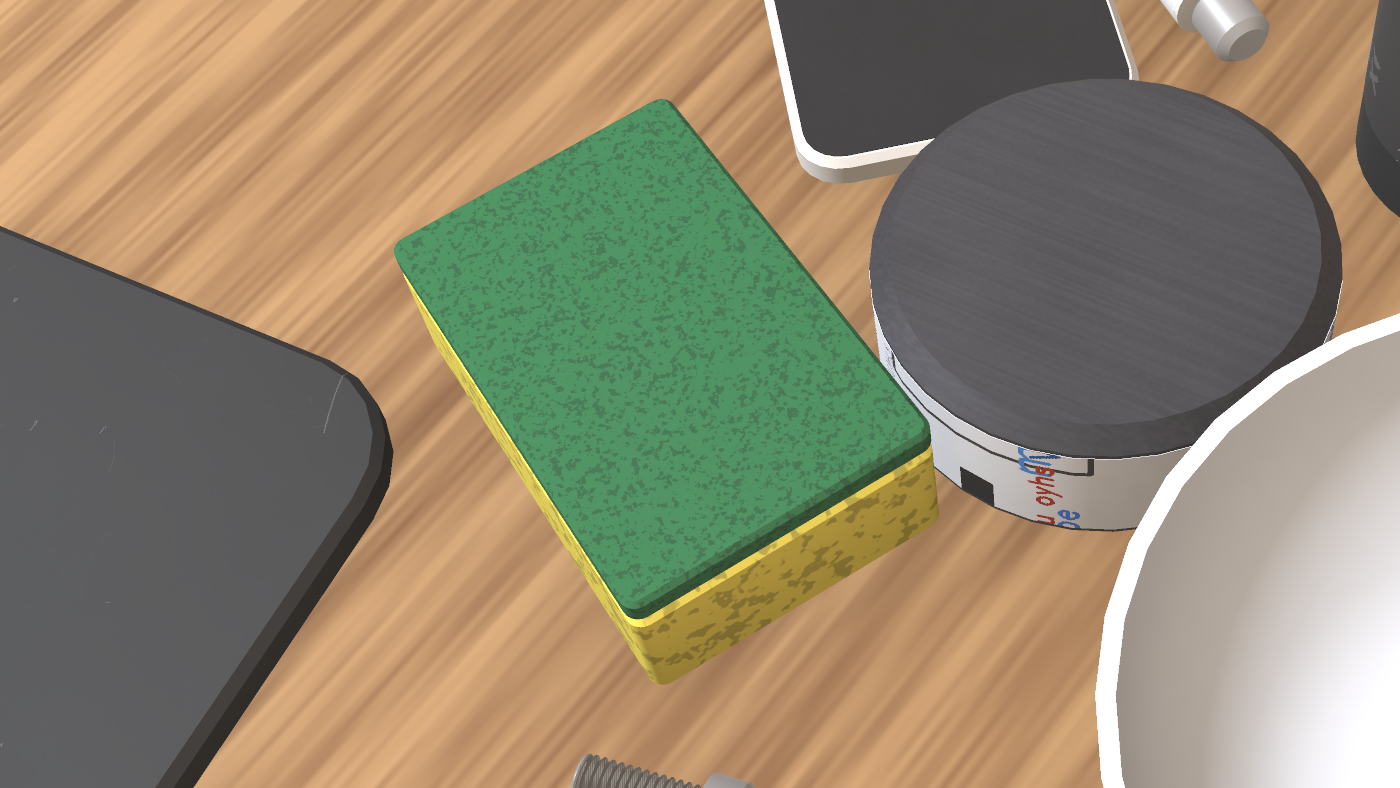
Q: Could you estimate how far point 1156,435 is from the camera? Answer in cm. Tell me briefly.
A: Estimated at 36.0 cm.
Q: Could you estimate how far point 247,671 is from the camera? Answer in cm. Tell me briefly.
A: Estimated at 39.0 cm.
Q: Could you estimate how far the can at 1095,289 is from the camera? Answer in cm. Tell me briefly.
A: Estimated at 37.6 cm.
Q: Could you estimate how far the sponge at 672,387 is from the camera? Answer in cm. Tell me briefly.
A: Estimated at 38.0 cm.
Q: Could you estimate how far point 1380,707 is from the camera? Answer in cm. Tell me briefly.
A: Estimated at 35.8 cm.
Q: Could you estimate how far point 139,468 is from the camera? Answer in cm. Tell me briefly.
A: Estimated at 41.7 cm.
